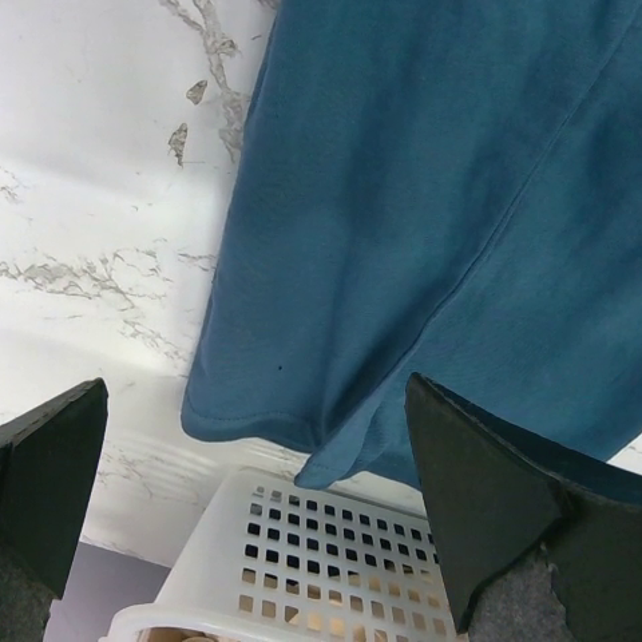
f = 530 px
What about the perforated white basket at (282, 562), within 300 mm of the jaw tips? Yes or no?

Yes.

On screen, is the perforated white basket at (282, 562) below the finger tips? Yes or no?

Yes.

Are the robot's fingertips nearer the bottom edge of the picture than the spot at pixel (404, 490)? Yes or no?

No.

